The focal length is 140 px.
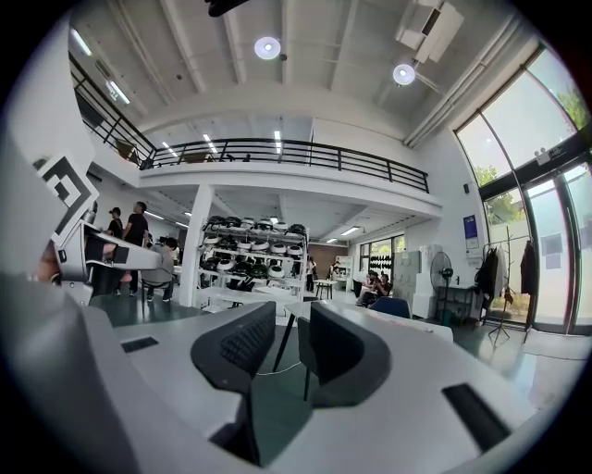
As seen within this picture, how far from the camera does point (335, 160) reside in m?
2.90

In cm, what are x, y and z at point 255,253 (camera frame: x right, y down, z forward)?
(-71.4, 33.5, 244.9)

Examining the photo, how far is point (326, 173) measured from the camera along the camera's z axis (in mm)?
2514

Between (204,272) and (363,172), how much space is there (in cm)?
397.3

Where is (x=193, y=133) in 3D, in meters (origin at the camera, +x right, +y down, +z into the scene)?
(-4.022, -3.996, 4.070)

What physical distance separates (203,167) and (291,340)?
3567 mm

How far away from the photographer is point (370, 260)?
19.699 ft

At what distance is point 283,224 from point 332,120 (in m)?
3.49

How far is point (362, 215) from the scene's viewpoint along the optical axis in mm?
4108

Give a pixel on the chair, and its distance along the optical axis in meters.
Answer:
[303,344], 0.731 meters

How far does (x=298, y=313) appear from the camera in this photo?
3.264 feet

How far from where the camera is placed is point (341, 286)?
640.4 centimetres

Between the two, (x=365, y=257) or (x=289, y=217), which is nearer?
(x=289, y=217)

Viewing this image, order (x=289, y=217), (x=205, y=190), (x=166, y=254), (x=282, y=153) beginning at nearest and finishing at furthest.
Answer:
(x=166, y=254) → (x=205, y=190) → (x=282, y=153) → (x=289, y=217)

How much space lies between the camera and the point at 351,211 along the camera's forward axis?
379.4cm

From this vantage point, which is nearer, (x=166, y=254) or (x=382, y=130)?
(x=166, y=254)

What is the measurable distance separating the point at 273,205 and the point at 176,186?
2.62m

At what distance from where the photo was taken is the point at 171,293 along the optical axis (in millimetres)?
1929
